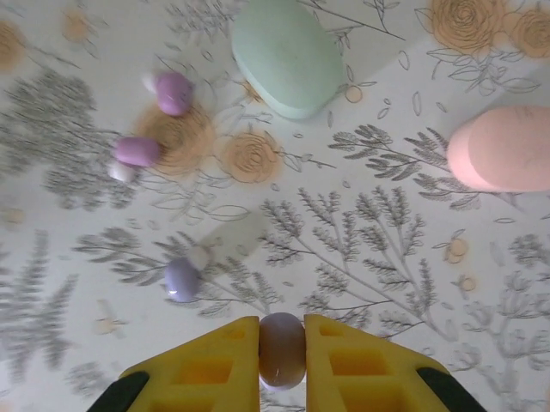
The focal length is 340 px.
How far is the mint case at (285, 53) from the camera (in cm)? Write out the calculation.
Physical size ≈ 4.2 cm
Edge pixels: (252, 84), (319, 23)
Apparent size = sqrt((319 - 252)^2 + (84 - 23)^2) = 91 px
Depth = focal length * physical size / apparent size = 340 * 4.2 / 91 = 15.7 cm
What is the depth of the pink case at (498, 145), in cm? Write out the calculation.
Physical size ≈ 3.9 cm
Edge pixels: (498, 108), (498, 191)
Apparent size = 191 - 108 = 83 px
Depth = focal length * physical size / apparent size = 340 * 3.9 / 83 = 16.0 cm
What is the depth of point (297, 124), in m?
0.178
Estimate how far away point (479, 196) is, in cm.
18.0
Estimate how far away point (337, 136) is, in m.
0.179
